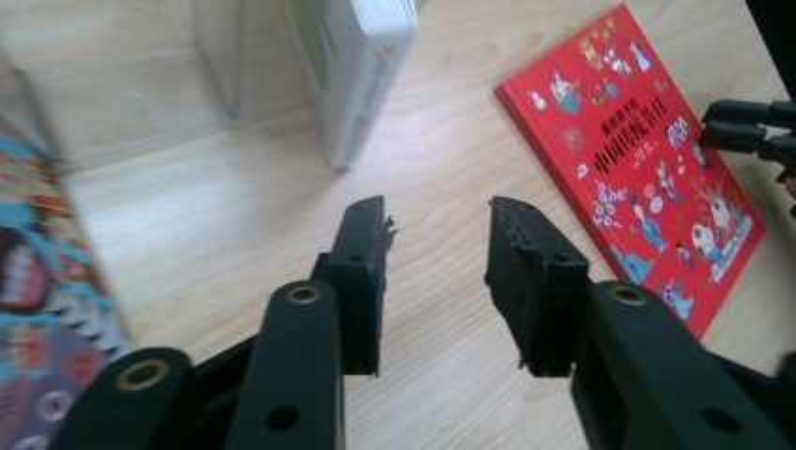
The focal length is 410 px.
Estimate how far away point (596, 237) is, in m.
0.294
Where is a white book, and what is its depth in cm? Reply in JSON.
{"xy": [363, 64], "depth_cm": 11.8}
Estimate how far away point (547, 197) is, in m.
0.290
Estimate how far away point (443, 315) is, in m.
0.241
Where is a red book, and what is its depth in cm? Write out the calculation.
Location: (637, 149)
Edge pixels: (557, 46), (725, 299)
Span in pixels = sqrt((725 - 557)**2 + (299 - 46)**2) = 304 px
Physical span ~ 24.6 cm
Depth = focal length * physical span / span in pixels = 410 * 24.6 / 304 = 33.2 cm
